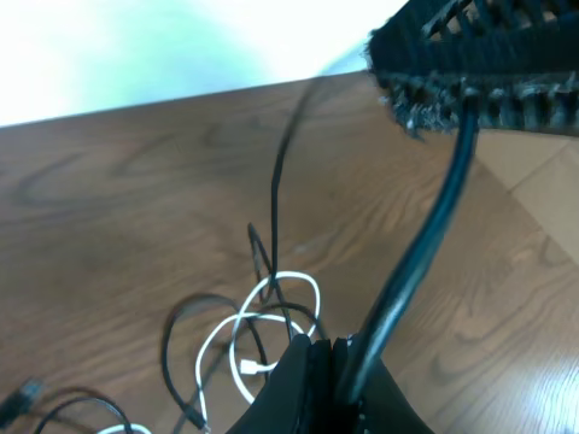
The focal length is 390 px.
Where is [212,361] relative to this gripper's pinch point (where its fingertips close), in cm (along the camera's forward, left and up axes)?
(33.1, 8.9, -11.9)

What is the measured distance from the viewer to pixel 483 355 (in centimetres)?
54.5

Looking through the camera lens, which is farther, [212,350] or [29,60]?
[29,60]

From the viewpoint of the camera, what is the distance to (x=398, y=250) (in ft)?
1.988

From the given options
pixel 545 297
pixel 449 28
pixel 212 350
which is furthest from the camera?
pixel 545 297

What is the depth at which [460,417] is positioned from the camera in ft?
1.567

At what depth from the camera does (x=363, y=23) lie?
0.746 m

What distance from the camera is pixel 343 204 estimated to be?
0.622 meters

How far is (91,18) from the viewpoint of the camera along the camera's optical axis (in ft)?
1.513

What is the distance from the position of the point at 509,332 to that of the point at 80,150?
0.670m

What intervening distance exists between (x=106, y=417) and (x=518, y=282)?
64.4cm

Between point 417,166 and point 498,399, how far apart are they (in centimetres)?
42.7

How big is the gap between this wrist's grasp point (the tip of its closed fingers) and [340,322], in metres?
0.423

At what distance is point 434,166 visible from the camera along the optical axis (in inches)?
30.31

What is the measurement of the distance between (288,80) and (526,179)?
1.745 ft

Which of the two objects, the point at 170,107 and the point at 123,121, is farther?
the point at 170,107

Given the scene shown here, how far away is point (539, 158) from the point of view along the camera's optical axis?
74.1 centimetres

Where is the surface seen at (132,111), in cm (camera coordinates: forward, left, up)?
(58.4, 22.3, 15.1)

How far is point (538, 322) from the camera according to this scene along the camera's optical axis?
0.620 m

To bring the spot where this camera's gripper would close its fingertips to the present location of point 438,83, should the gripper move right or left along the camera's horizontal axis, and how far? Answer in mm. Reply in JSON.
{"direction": "right", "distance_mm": 28}

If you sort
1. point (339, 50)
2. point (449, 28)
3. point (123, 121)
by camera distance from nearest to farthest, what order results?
point (449, 28) < point (123, 121) < point (339, 50)

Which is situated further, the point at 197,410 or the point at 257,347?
the point at 257,347

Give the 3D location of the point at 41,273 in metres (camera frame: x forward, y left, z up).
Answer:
(0.423, 0.249, -0.057)

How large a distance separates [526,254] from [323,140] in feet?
1.472

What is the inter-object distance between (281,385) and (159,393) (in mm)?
376

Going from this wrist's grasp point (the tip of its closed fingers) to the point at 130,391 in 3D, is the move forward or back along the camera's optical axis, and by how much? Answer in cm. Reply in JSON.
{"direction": "forward", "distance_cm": 29.3}

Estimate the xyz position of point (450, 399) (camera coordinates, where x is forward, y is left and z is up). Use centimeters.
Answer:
(48.7, -20.9, -23.8)
